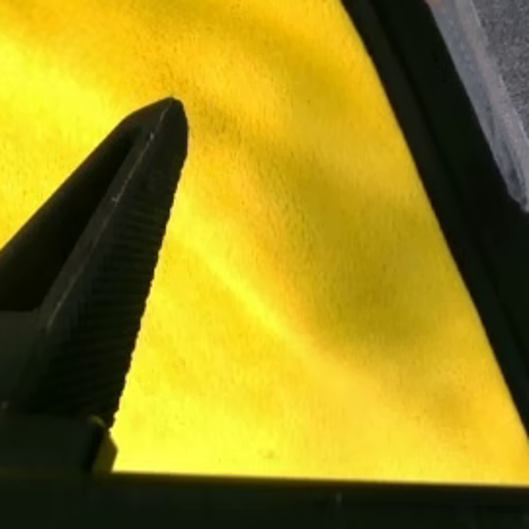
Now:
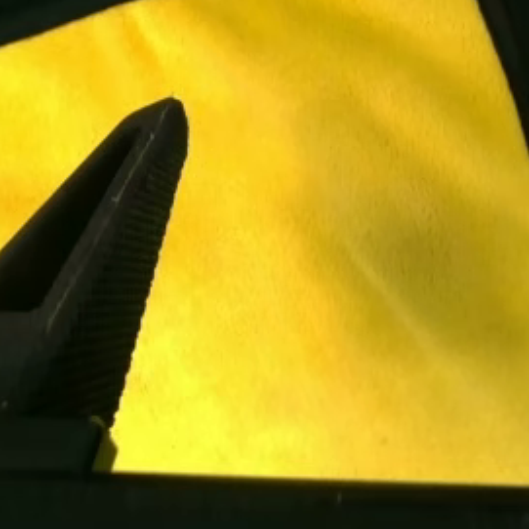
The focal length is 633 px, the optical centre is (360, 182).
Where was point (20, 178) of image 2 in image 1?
out of view
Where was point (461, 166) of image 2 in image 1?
[318, 146]
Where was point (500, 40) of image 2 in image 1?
out of view
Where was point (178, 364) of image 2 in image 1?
hidden
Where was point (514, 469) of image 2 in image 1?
[417, 473]
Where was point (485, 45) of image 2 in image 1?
[331, 1]
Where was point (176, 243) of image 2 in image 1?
out of view
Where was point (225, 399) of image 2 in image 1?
hidden
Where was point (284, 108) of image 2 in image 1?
[98, 98]
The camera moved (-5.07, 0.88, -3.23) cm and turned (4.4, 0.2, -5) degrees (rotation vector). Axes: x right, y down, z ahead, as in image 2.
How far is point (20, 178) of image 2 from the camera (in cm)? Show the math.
Same point in image 1: out of view, so can't triangulate
Depth ~ 22.0 cm
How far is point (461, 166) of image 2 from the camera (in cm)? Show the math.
Same point in image 1: (318, 146)
Lens distortion: small
Corrected for the turn = (318, 146) rotated by (-4.4, -0.2, 5) degrees = (317, 191)
Disparity in x = 317 - 461 = -144 px
Pixels from centre = 317 - 360 = -43 px
Depth = (focal length * move right - pixels from centre * move ahead) / disparity = (633 * (-5.07) - (-43) * (-3.23)) / (-144) = (-3209.31 - 138.89) / (-144) = -3348.2 / (-144) = 23.3 cm
